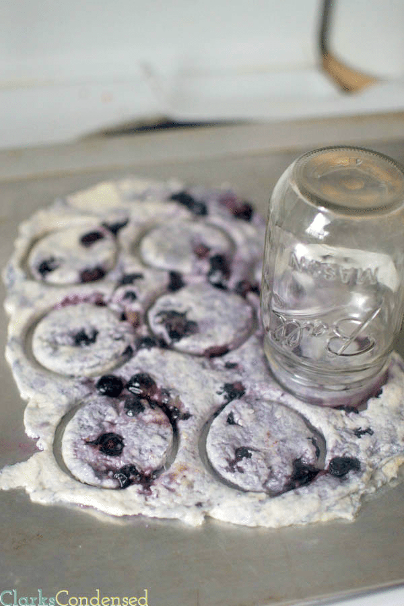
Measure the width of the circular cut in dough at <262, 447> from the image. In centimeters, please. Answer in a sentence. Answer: The width of the circular cut in dough at <262, 447> is 6.8cm.
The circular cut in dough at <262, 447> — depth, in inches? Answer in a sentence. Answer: Relative to the camera, the circular cut in dough at <262, 447> sits at a depth of 23.7in.
